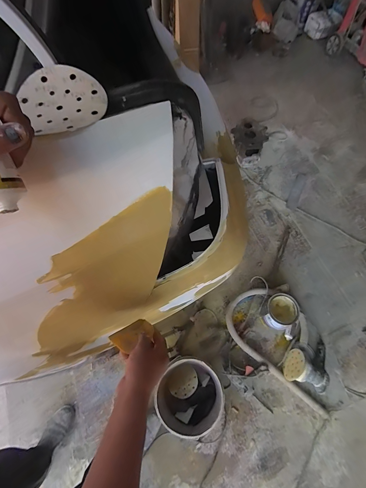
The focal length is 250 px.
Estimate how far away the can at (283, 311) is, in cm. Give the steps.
Edges: (281, 293), (281, 330)
Actual size: about 18.4 cm
Size in pixels = 330 - 293 = 37 px
Depth = focal length * actual size / size in pixels = 250 * 18.4 / 37 = 124.3 cm
